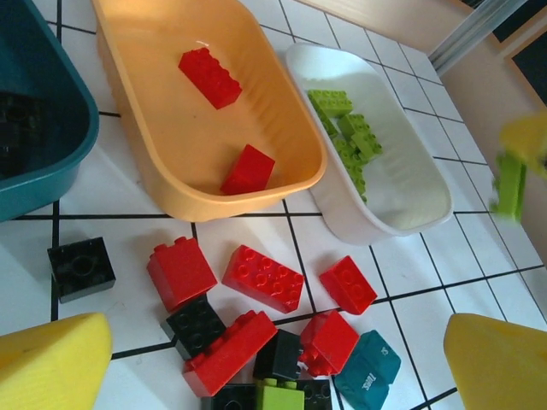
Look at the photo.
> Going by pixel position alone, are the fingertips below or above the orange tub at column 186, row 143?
below
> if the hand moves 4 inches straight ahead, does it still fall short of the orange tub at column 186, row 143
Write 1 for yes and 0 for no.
1
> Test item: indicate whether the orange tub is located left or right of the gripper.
left
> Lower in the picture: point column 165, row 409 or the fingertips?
point column 165, row 409
